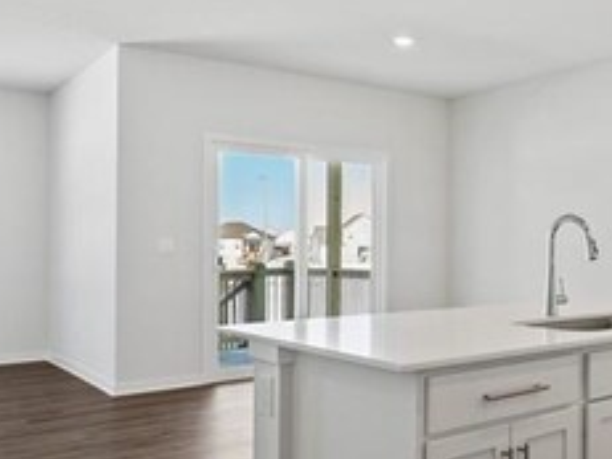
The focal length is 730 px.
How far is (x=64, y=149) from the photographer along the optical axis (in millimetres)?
7565

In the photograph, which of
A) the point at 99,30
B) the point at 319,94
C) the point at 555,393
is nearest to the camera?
the point at 555,393

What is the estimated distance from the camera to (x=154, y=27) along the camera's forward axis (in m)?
5.58

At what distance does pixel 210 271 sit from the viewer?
646cm

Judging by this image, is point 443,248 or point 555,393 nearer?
point 555,393

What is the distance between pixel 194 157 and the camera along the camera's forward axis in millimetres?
6409

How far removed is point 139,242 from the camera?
20.3 ft

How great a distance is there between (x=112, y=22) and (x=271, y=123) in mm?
1689

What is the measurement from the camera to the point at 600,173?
588 cm

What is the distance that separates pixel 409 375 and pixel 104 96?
5.15m

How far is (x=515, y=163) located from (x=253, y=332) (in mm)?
5104

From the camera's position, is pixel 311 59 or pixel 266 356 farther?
pixel 311 59

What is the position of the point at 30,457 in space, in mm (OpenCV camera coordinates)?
(-1432, 1248, 4361)

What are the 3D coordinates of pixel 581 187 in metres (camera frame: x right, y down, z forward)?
(2.41, -0.37, 6.06)

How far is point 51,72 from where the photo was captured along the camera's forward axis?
7176mm

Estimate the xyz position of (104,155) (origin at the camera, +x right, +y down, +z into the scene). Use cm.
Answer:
(-152, -58, 639)

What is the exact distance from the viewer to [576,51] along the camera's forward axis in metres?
5.67

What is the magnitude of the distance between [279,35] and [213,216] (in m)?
1.66

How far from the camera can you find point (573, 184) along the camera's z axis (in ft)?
20.2

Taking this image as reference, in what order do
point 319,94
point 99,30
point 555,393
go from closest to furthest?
point 555,393 → point 99,30 → point 319,94

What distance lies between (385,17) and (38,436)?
3436 millimetres

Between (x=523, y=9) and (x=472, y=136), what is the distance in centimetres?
277
